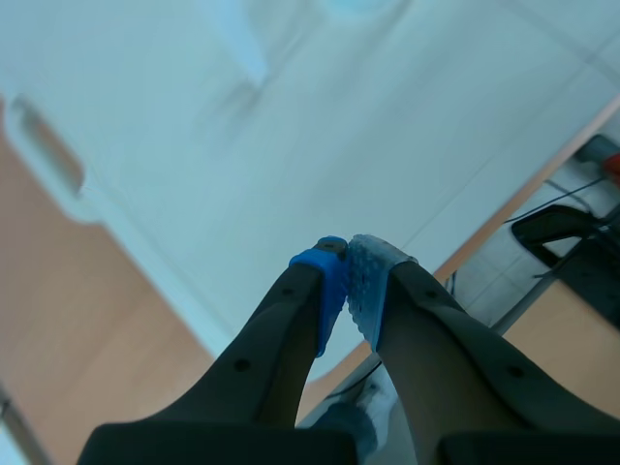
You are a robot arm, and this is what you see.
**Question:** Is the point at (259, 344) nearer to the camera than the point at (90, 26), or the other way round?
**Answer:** Closer: the point at (259, 344)

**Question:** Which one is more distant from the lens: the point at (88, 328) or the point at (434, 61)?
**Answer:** The point at (88, 328) is more distant.

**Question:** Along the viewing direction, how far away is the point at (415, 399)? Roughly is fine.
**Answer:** It's roughly 9 centimeters from the lens.

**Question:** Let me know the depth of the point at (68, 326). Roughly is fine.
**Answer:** Roughly 56 centimeters from the viewpoint.

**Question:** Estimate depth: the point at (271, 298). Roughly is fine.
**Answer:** About 9 centimeters.

